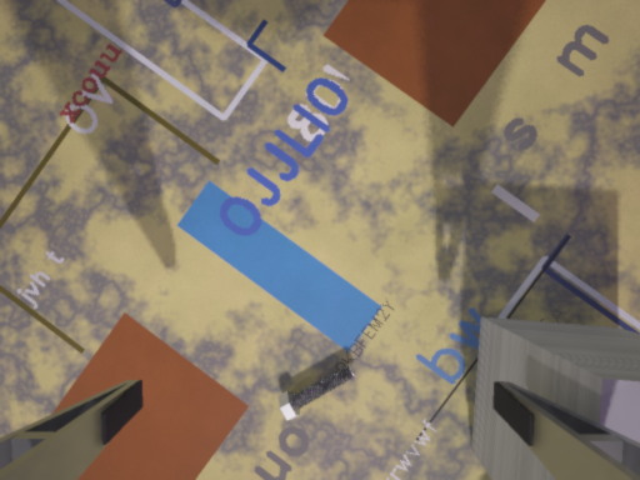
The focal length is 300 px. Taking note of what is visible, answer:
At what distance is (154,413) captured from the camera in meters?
0.13

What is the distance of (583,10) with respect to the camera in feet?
0.40

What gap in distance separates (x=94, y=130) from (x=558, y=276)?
0.20 metres

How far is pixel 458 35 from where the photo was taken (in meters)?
0.12

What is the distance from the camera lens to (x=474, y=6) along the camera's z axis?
4.81 inches

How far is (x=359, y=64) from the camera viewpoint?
12.4 cm

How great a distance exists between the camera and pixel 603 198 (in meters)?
0.12

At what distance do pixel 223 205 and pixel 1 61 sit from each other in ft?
0.38

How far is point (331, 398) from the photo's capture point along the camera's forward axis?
124 mm

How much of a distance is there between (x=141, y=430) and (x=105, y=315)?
0.167ft

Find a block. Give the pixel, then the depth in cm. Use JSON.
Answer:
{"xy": [558, 374], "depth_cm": 8.0}

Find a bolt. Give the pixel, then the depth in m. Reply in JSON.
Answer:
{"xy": [313, 391], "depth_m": 0.117}

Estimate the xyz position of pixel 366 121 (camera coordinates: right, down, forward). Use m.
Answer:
(0.019, -0.049, 0.124)

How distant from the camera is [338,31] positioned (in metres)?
0.12

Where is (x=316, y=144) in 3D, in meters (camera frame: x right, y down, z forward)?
(-0.001, -0.040, 0.124)

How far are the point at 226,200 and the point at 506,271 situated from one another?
0.12 m
